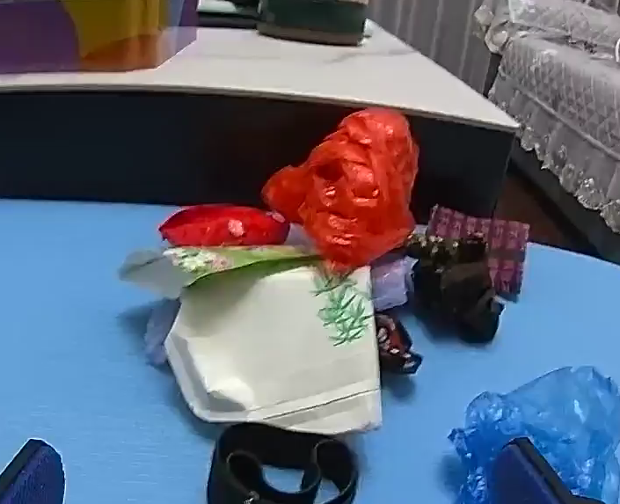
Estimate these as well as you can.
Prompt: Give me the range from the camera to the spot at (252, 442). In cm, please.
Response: 20.9 cm

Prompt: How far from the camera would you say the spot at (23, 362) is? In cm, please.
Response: 24.7 cm

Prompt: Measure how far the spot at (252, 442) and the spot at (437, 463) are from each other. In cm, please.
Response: 8.6 cm

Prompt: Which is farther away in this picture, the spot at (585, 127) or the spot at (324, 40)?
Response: The spot at (585, 127)

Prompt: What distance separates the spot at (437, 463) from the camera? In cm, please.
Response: 22.9 cm

